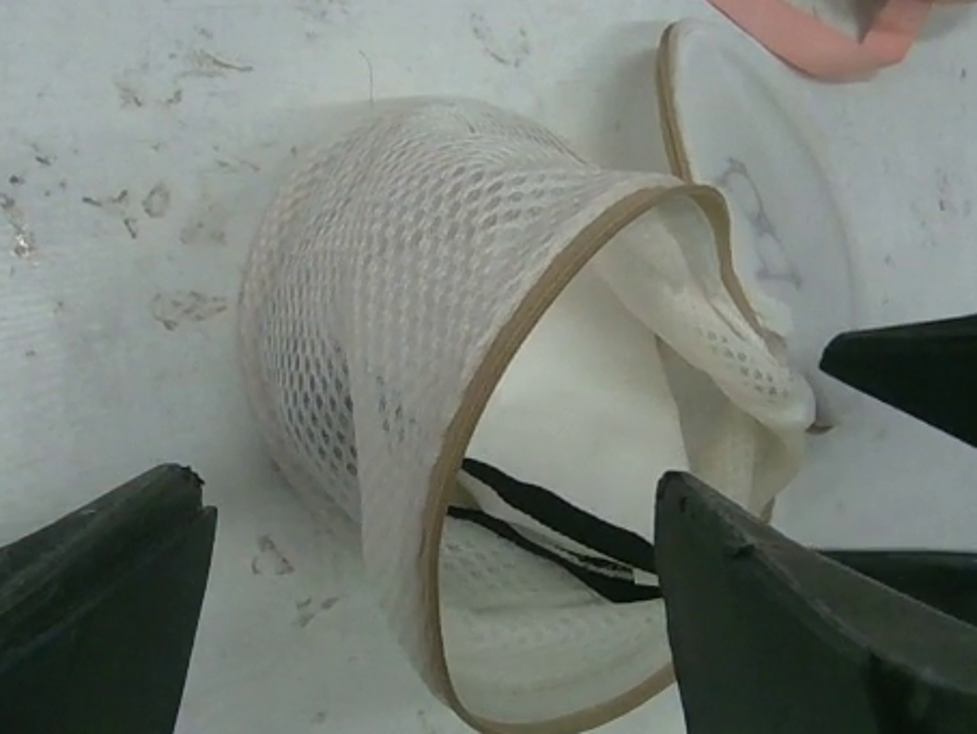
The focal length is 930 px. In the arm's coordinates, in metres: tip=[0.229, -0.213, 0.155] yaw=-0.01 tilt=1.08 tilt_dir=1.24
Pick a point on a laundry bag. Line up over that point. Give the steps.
Laundry bag: at (478, 369)
Spot straight below the gripper: (193, 483)
Error right in the image: about 0.018 m
Error up in the image: about 0.021 m
Image right, in the arm's axes = (cos(yaw), sin(yaw)) = (cos(-0.01), sin(-0.01)) = (1.000, -0.010)
Image up, in the arm's axes = (-sin(yaw), cos(yaw)) = (0.010, 1.000)
Move = error right * image right + error up * image up = 0.018 * (1.000, -0.010) + 0.021 * (0.010, 1.000) = (0.018, 0.021) m
New position = tip + move = (0.229, -0.213) + (0.018, 0.021) = (0.247, -0.192) m
Distance to move = sqrt(0.018^2 + 0.021^2) = 0.028 m
Lined up before moving (within 0.02 m)? 0.028 >= 0.02, so no
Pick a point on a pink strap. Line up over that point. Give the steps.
Pink strap: at (795, 35)
Spot straight below the gripper: (193, 483)
Error right in the image: about 0.250 m
Error up in the image: about 0.195 m
Image right, in the arm's axes = (cos(yaw), sin(yaw)) = (cos(-0.01), sin(-0.01)) = (1.000, -0.010)
Image up, in the arm's axes = (-sin(yaw), cos(yaw)) = (0.010, 1.000)
Move = error right * image right + error up * image up = 0.250 * (1.000, -0.010) + 0.195 * (0.010, 1.000) = (0.252, 0.193) m
New position = tip + move = (0.229, -0.213) + (0.252, 0.193) = (0.481, -0.020) m
Distance to move = sqrt(0.252^2 + 0.193^2) = 0.317 m
Lined up before moving (within 0.02 m)? 0.317 >= 0.02, so no
